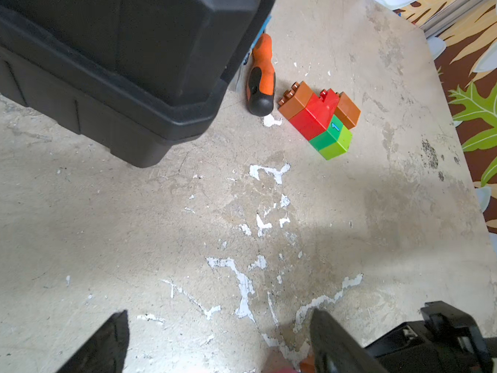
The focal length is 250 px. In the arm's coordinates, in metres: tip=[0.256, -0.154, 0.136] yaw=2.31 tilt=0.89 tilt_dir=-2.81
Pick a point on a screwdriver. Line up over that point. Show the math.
Screwdriver: pixel (262, 76)
Where the gripper would land: (154, 299)
Error right in the image ≈ 0.093 m
Error up in the image ≈ 0.217 m
Image right, in the arm's axes = (cos(yaw), sin(yaw)) = (cos(2.31), sin(2.31)) = (-0.674, 0.739)
Image up, in the arm's axes = (-sin(yaw), cos(yaw)) = (-0.739, -0.674)
Move = error right × image right + error up × image up = 0.093 × (-0.674, 0.739) + 0.217 × (-0.739, -0.674) = (-0.223, -0.078) m
Goal = tip + move = (0.256, -0.154) + (-0.223, -0.078) = (0.033, -0.232) m
Distance to move = √((-0.223)² + (-0.078)²) = 0.236 m
Lined up before the move (within 0.02 m)? 0.236 ≥ 0.02, so no
